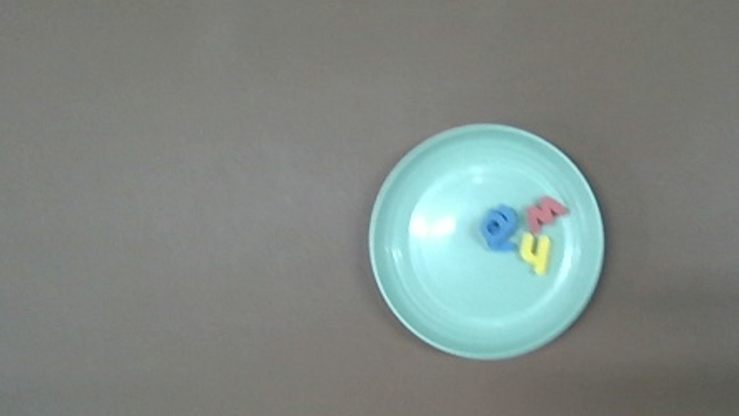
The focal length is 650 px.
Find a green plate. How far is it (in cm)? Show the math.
Pixel: (475, 300)
Edges: (370, 242), (603, 242)
Size in the image = 603 − 370 = 233 px
True size ≈ 19.9 cm
Distance = focal length × true size ÷ size in the image = 650 × 19.9 ÷ 233 = 55.5 cm
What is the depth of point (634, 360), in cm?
57.4
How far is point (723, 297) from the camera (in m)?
0.565
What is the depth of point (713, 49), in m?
0.552
